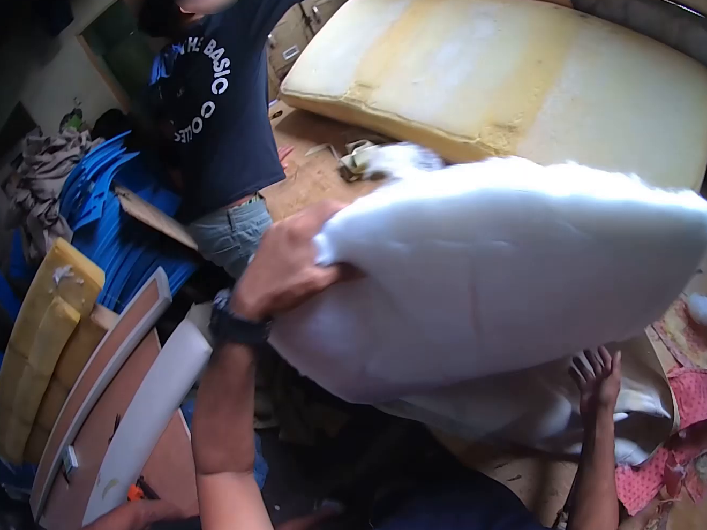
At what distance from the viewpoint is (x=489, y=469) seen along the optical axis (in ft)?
1.773

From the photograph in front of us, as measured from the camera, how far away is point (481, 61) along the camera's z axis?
801 mm

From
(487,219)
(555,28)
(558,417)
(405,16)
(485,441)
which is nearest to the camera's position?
(487,219)

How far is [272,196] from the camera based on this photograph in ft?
4.018

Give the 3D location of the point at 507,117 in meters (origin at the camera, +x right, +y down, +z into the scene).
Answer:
(0.385, -0.400, 0.735)

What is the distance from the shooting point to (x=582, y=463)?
1.233 ft

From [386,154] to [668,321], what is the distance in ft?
2.530

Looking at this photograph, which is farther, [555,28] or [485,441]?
[555,28]

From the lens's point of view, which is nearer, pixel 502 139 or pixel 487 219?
pixel 487 219

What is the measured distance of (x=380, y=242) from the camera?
0.311 m

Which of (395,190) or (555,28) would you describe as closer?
(395,190)

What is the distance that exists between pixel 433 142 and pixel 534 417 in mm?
727

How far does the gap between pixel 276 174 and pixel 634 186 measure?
37.20 inches

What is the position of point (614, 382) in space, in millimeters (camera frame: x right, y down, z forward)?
(439, 201, 403)

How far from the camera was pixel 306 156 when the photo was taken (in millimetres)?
1271

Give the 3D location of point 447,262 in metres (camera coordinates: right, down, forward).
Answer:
(0.086, -0.003, 0.293)

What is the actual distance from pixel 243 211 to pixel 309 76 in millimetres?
769

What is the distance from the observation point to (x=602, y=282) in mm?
259

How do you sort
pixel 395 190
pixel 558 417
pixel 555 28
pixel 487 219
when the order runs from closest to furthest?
pixel 487 219 < pixel 395 190 < pixel 558 417 < pixel 555 28

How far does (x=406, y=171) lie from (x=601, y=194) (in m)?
0.198

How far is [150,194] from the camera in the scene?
229.2cm

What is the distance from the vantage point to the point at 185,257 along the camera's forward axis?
1.848 metres

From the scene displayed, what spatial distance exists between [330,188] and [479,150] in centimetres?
51.8
